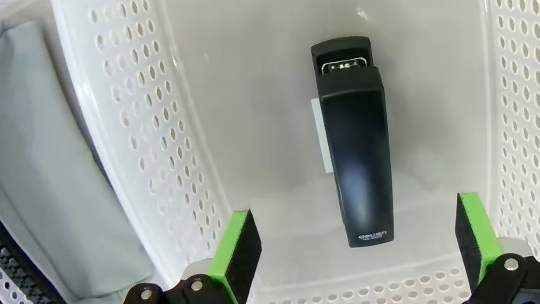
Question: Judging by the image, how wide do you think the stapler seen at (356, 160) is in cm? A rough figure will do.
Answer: 3

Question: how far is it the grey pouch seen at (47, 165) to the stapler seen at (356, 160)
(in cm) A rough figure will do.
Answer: 19

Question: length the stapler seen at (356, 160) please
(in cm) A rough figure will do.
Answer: 12

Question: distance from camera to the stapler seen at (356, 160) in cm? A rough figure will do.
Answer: 17

